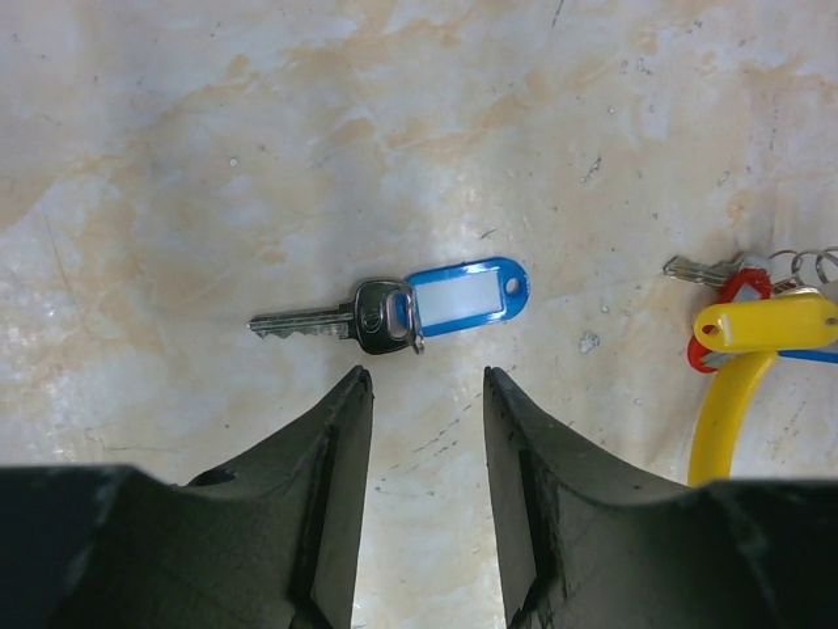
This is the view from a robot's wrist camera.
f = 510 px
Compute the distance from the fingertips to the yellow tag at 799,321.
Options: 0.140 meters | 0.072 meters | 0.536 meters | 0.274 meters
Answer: 0.140 meters
